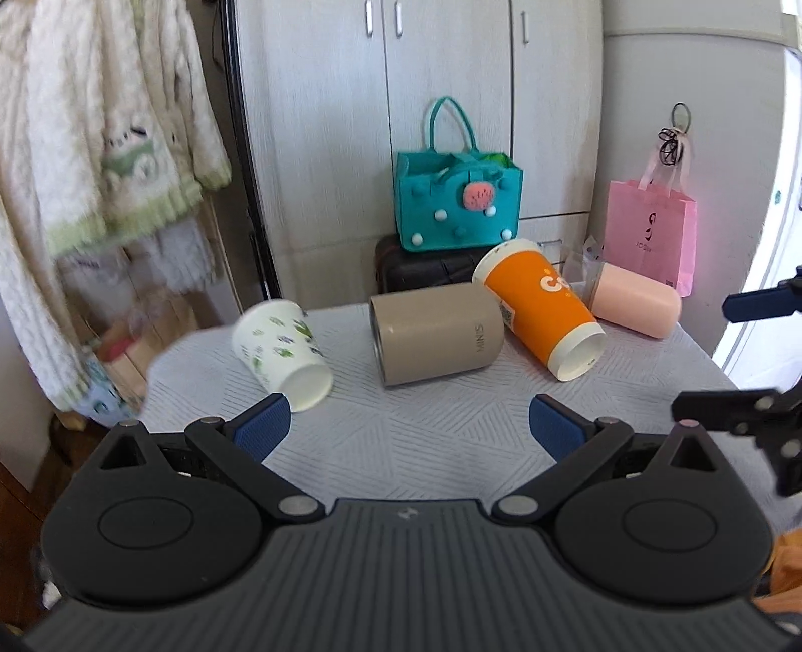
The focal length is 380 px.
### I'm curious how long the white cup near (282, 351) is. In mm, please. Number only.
98

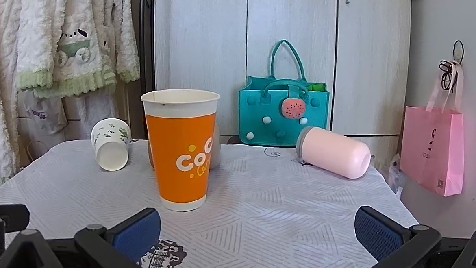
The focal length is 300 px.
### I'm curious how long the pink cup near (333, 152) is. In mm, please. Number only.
122

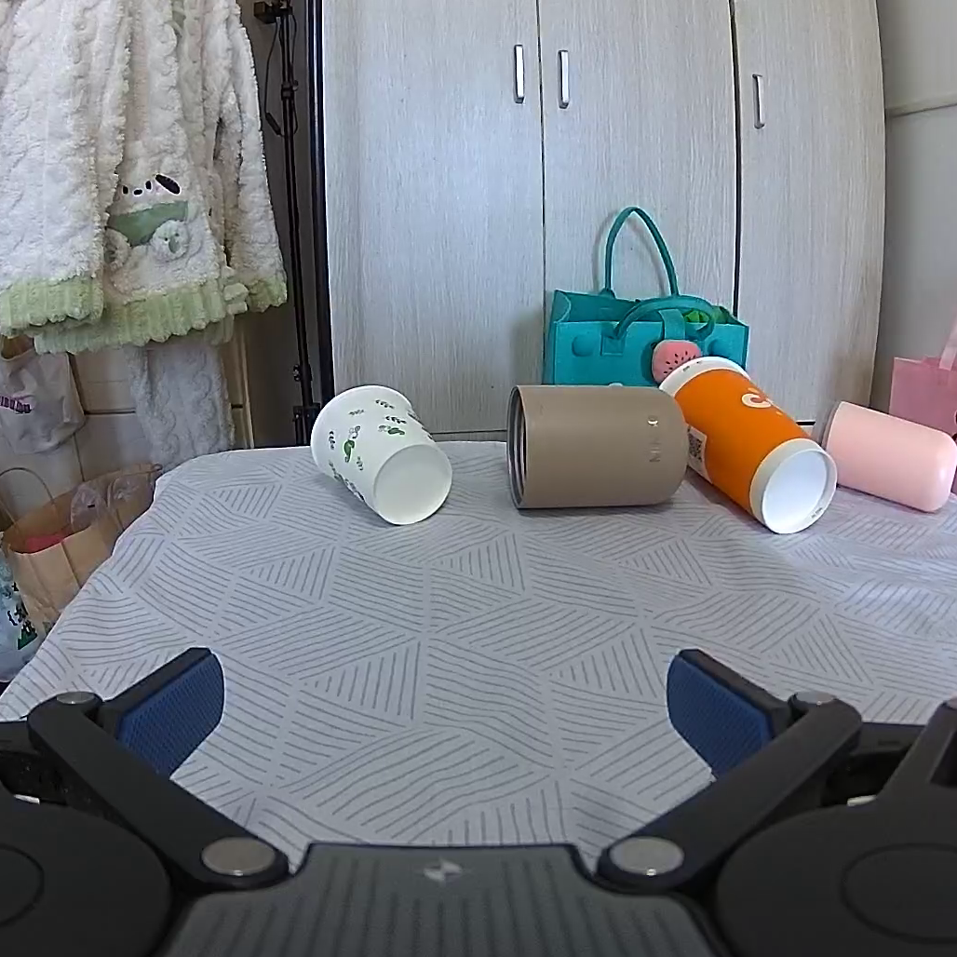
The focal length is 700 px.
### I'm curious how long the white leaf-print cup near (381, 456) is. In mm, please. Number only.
99

